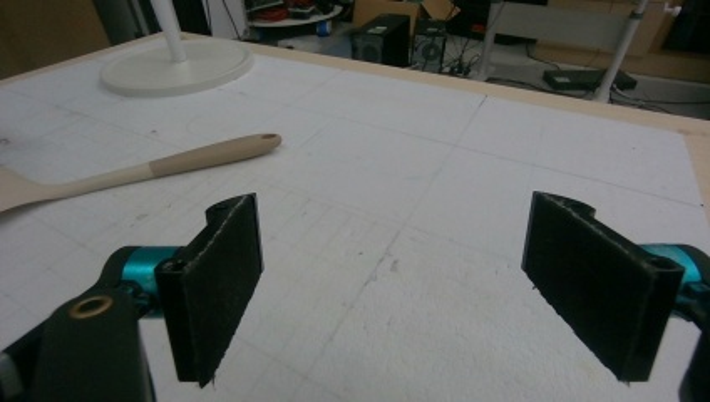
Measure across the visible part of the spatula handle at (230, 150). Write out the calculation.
Real size ≈ 11.5 cm
Edges: (152, 170), (281, 138)
Apparent size = √((281 - 152)² + (170 - 138)²) = 133 px
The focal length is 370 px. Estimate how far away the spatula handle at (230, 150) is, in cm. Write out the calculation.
Distance = focal length × real size / apparent size = 370 × 11.5 / 133 = 32.0 cm
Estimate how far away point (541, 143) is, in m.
0.357
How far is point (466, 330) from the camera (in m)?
0.205
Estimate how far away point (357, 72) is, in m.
0.510
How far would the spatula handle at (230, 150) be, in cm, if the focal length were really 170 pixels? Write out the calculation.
Distance = focal length × real size / apparent size = 170 × 11.5 / 133 = 14.7 cm
